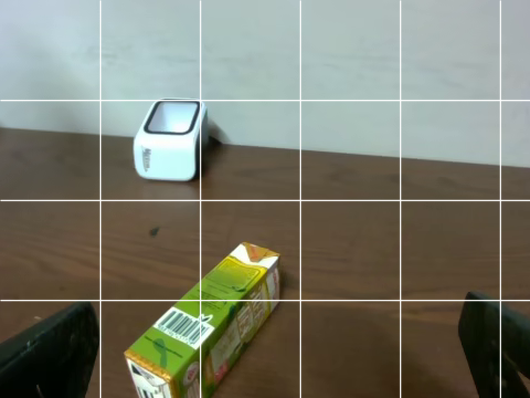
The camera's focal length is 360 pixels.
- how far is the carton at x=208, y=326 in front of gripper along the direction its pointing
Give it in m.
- about 0.10 m
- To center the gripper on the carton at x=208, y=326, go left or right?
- left
